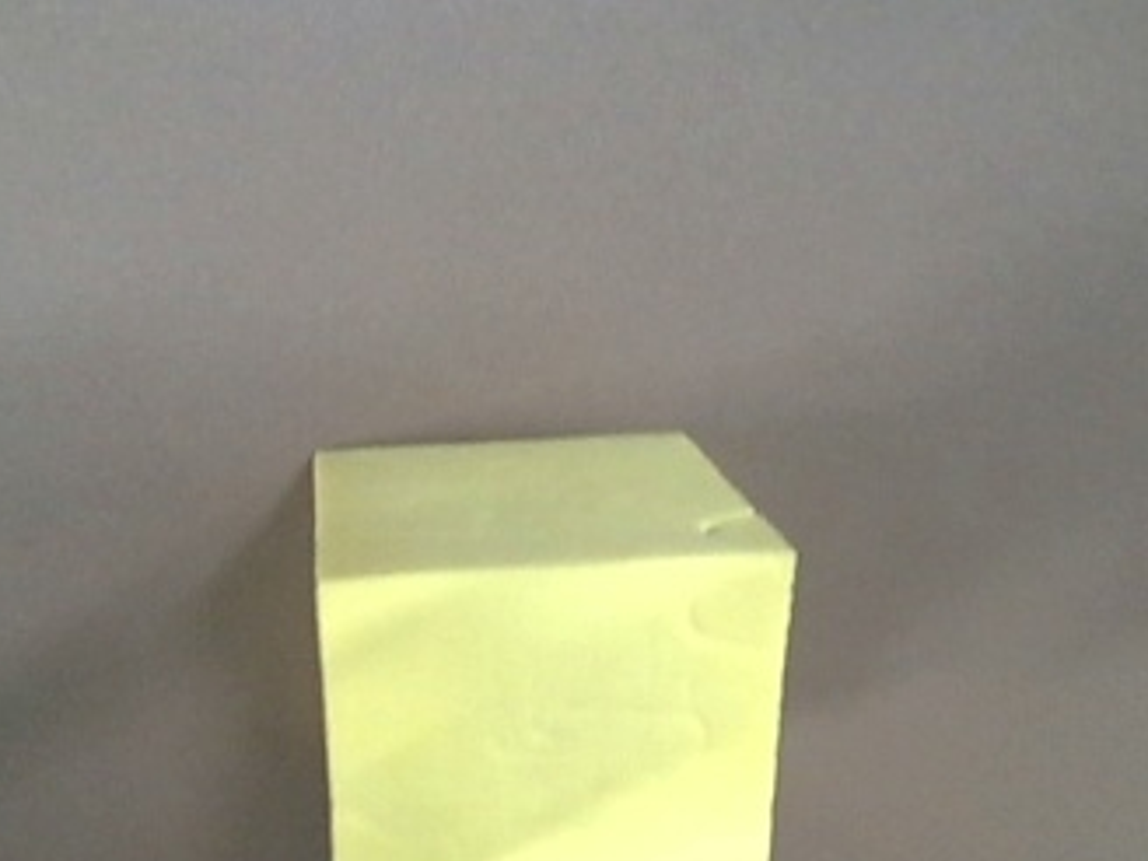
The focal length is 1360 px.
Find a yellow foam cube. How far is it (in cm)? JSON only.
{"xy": [554, 617], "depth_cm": 17.5}
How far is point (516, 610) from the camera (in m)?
0.174
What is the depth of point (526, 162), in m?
0.213
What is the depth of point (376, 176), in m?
0.210
